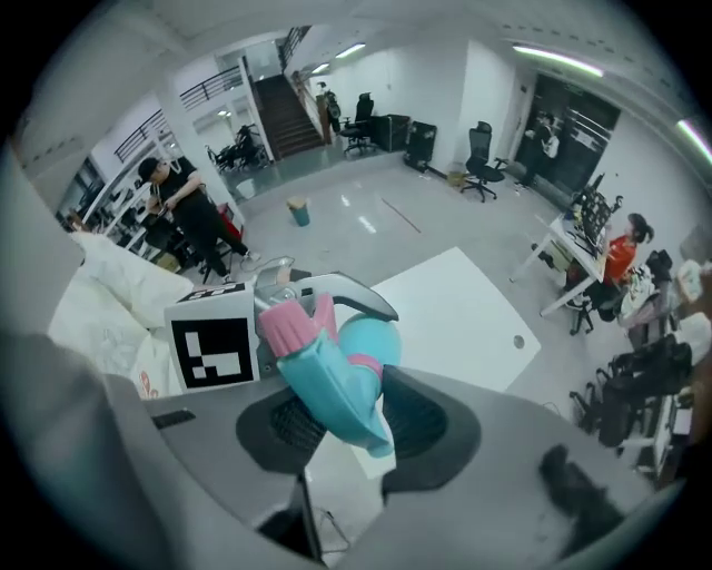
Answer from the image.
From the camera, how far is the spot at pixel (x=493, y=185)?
2.61 m
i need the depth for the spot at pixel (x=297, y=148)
3.58 m
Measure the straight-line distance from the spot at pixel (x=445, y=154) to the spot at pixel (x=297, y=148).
3.66 m
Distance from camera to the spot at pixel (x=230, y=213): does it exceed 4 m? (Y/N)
N
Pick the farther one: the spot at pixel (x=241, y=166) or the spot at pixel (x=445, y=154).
the spot at pixel (x=241, y=166)
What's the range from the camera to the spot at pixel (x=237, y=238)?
1.76 m
